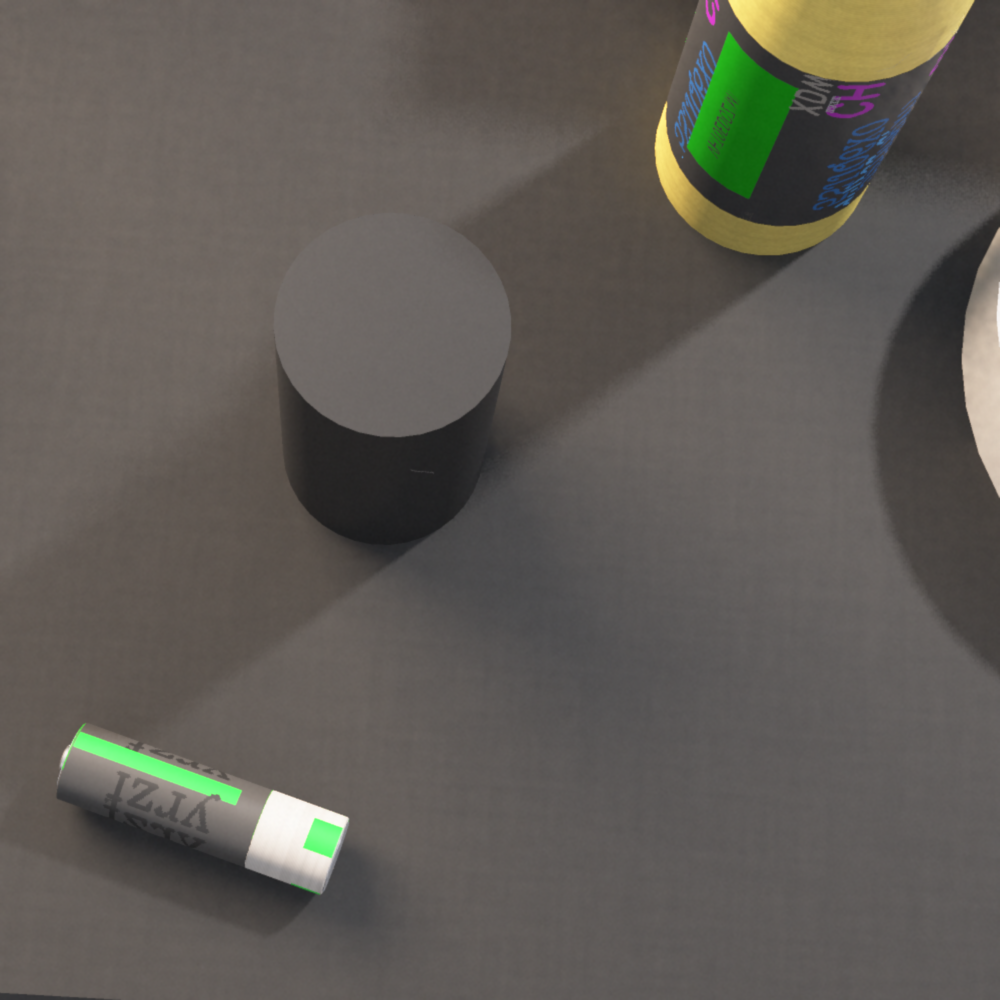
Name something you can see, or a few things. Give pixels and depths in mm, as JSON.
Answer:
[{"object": "cylinder", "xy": [388, 374], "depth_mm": 355}]

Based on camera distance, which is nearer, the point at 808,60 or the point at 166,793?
the point at 808,60

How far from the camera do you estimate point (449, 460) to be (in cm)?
37.6

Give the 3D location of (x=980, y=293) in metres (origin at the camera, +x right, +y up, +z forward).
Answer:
(0.092, 0.040, 0.430)

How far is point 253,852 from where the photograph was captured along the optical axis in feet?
1.278

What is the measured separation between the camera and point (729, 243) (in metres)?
0.438

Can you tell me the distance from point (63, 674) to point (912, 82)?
0.599ft

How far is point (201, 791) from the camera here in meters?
0.390

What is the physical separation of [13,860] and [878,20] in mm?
207

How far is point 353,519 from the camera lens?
15.91 inches

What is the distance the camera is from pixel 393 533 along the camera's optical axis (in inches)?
16.18

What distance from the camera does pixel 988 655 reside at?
0.422 m

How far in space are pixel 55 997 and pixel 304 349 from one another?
126mm

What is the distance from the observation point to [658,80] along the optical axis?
448mm

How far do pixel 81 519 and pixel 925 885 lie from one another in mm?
169

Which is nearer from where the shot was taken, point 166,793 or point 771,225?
point 166,793

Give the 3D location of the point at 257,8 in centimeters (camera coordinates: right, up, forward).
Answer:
(-4.8, 9.8, 44.6)

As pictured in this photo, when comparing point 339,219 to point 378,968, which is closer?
point 378,968
